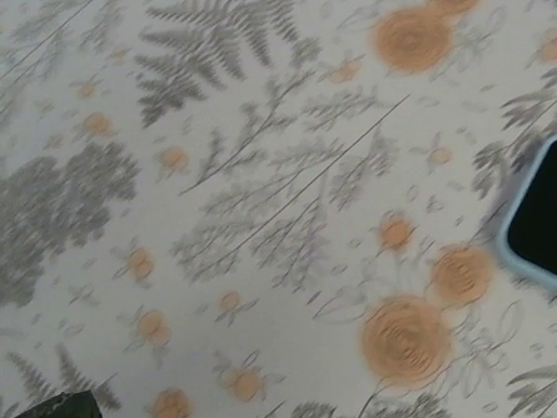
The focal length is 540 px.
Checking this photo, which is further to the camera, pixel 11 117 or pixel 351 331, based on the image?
pixel 11 117

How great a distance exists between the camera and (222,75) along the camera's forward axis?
1.087 ft

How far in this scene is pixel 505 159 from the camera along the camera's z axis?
267 millimetres

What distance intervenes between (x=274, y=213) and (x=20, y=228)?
0.147 m

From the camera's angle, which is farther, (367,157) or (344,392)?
(367,157)

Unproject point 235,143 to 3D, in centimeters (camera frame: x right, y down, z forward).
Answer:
(-2.3, -3.7, 31.0)

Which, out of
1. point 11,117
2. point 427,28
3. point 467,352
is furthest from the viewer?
point 11,117

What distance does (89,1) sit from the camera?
38.2 cm

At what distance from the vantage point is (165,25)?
0.357 meters

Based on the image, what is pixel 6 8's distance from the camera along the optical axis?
1.306 feet

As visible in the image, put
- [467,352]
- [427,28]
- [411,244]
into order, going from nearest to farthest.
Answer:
[467,352], [411,244], [427,28]

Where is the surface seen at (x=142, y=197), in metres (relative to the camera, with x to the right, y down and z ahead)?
(-0.074, -0.006, 0.311)

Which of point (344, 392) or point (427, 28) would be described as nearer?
point (344, 392)

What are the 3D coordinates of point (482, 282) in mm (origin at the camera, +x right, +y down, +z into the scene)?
(97, 35, 247)

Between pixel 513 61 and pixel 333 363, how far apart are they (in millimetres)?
189

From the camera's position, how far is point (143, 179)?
1.037 ft

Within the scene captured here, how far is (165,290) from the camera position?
28.5 cm

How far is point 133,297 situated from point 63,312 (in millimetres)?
39

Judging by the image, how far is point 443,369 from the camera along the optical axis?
0.236m

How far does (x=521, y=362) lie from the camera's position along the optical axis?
0.750ft

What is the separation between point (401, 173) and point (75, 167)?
188mm

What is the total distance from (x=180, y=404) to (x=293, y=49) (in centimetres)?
20.6

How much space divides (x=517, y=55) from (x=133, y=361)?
25.9cm
